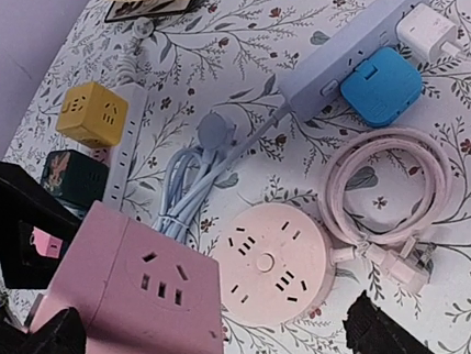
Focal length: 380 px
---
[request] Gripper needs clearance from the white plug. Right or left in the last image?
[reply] left
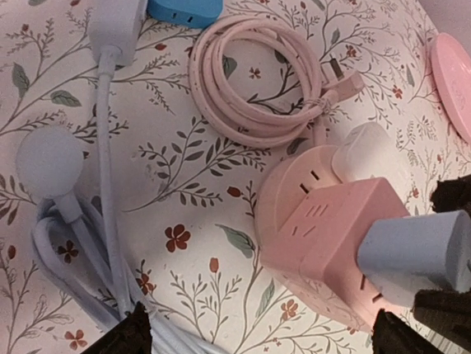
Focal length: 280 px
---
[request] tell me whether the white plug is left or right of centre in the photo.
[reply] left
